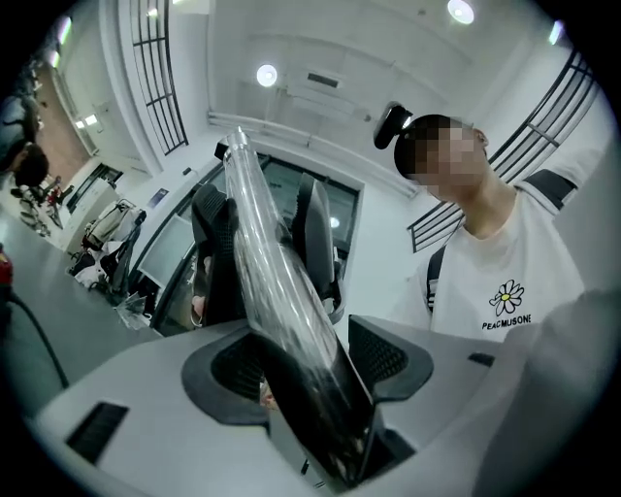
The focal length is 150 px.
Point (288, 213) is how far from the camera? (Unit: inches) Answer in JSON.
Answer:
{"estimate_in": 123.8}
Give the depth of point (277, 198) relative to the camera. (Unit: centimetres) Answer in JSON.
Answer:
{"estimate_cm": 327.4}
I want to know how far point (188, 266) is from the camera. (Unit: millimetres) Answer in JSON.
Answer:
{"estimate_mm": 2101}
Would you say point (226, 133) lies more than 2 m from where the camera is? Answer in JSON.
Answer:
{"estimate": true}
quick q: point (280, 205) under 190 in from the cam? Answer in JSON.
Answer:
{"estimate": true}
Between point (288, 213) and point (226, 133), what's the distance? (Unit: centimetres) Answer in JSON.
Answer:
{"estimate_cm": 322.4}
